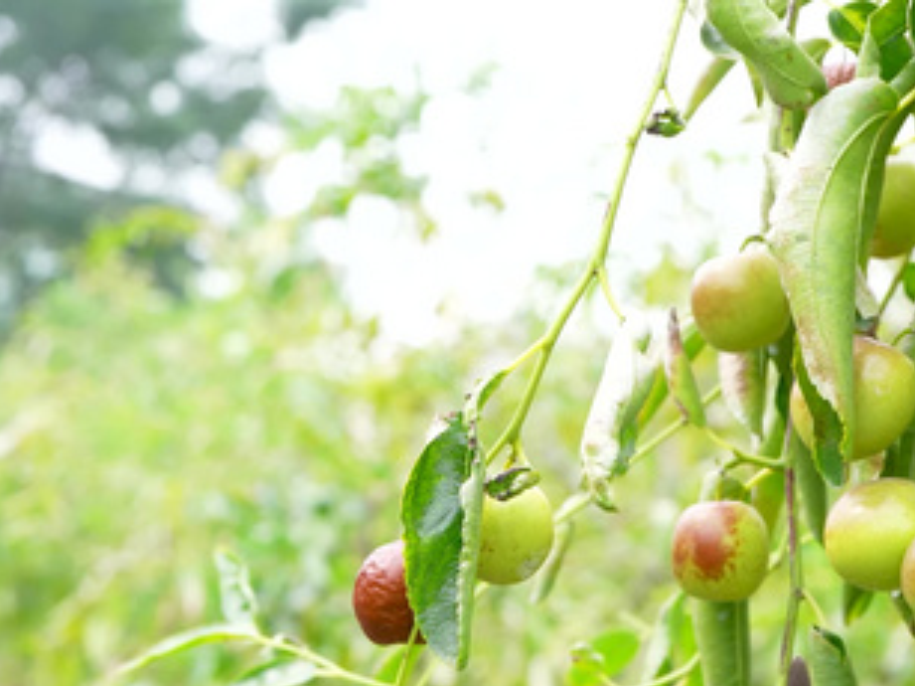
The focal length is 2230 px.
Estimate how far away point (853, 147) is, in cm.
38.0
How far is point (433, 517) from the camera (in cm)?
38.2
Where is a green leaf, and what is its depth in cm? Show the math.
Location: (830, 249)
Edges: (821, 472), (844, 85)
Size in pixels = √((844 − 821)² + (472 − 85)²) = 388 px
True size ≈ 6.5 cm
Depth = focal length × true size ÷ size in pixels = 2230 × 6.5 ÷ 388 = 37.4 cm
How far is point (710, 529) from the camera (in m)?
0.416
